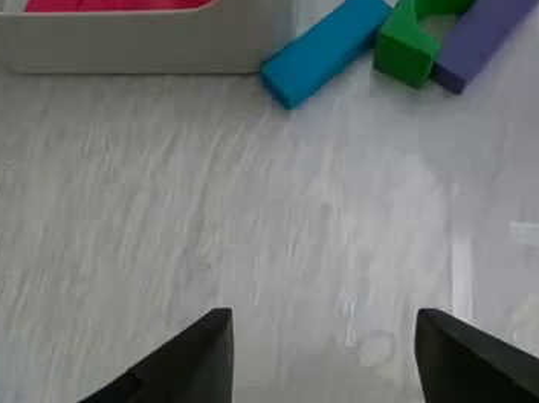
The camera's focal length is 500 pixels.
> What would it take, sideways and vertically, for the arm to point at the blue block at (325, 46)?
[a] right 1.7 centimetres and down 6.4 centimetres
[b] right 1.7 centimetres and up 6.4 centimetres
b
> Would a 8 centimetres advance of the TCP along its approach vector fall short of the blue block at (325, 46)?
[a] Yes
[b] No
a
